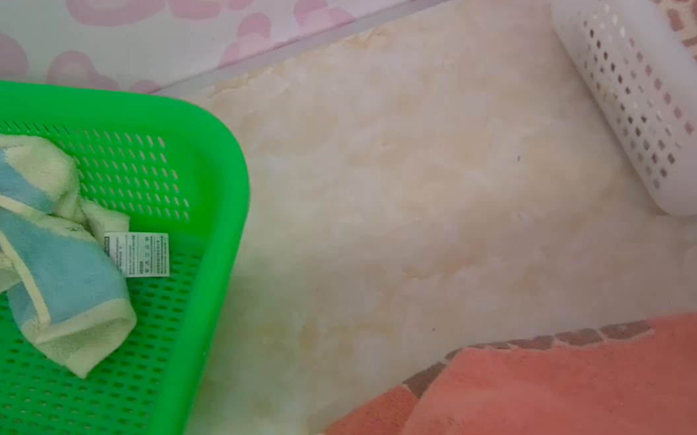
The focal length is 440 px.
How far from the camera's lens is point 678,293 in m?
0.289

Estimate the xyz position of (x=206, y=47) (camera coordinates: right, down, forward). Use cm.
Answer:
(-13.0, -14.2, 42.0)

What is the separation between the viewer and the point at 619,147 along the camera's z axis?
13.61 inches

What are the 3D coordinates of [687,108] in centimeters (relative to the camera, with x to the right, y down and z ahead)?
(16.3, -4.7, 23.3)

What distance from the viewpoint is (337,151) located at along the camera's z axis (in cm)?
35.9

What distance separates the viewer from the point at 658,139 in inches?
11.29

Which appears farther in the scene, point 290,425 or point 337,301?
point 337,301

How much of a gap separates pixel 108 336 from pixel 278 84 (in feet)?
0.777

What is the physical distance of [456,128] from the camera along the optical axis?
36.4cm

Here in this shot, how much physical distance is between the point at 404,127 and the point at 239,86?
0.487 ft

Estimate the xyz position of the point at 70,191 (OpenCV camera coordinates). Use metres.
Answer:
(-0.184, -0.015, 0.288)

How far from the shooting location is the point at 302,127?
37.3 centimetres

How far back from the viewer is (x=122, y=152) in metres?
0.278

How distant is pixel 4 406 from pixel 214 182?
0.203 meters

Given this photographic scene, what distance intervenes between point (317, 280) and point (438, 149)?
0.136m

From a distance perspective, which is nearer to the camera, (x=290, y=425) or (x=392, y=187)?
(x=290, y=425)

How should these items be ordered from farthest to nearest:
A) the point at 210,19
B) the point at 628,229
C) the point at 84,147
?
1. the point at 210,19
2. the point at 628,229
3. the point at 84,147

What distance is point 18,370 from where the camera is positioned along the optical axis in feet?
0.912

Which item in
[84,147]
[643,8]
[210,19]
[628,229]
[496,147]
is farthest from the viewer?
[210,19]

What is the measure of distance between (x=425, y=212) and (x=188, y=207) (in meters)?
0.167

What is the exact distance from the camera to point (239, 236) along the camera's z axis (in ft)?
0.716

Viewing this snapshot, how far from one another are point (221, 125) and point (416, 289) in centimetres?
15.6

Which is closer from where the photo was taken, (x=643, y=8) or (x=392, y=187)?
(x=643, y=8)
